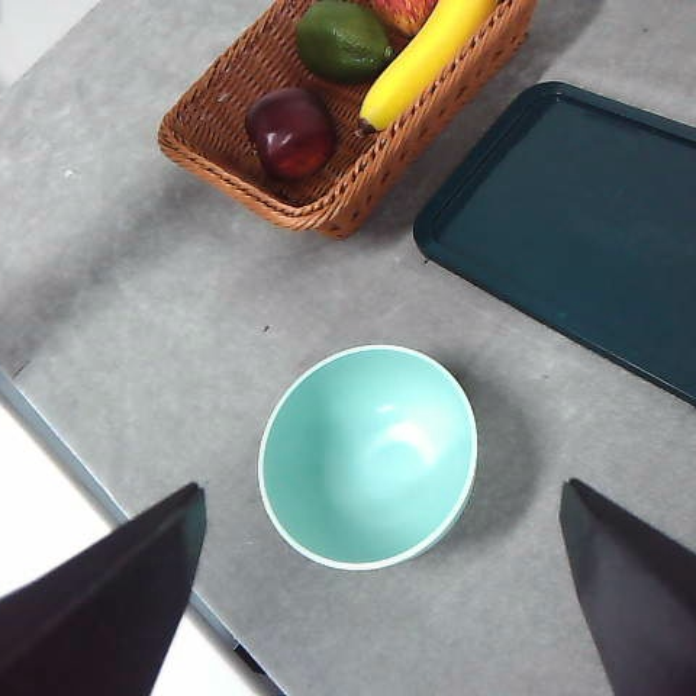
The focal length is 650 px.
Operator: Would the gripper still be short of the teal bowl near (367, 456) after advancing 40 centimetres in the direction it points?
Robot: No.
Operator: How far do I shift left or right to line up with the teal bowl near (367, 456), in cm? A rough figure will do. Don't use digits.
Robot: Left by one centimetre.
